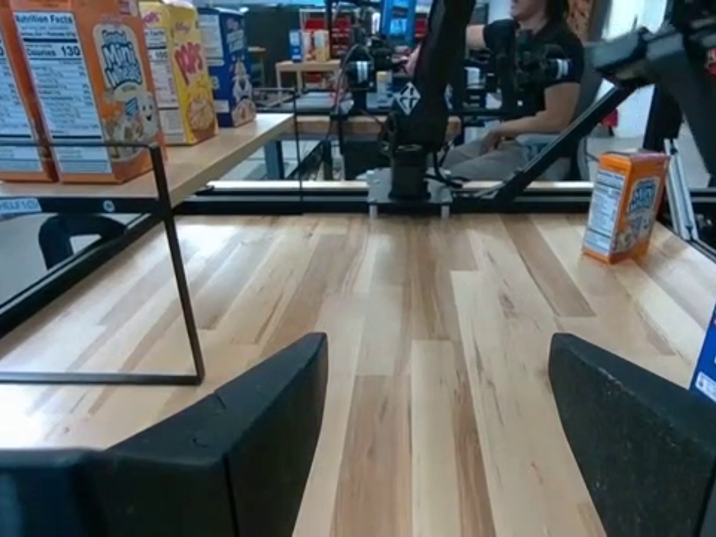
**Question:** In camera-relative terms, what left/right, up/down and forward/back movement carries the blue box at (230, 52) to the position of the orange box at (631, 170)?
**Answer:** right: 438 mm / down: 133 mm / back: 11 mm

**Question:** Given a maximum jaw aperture of 30 mm, is the orange box at (631, 170) too wide to be grasped between the jaws?
**Answer:** yes

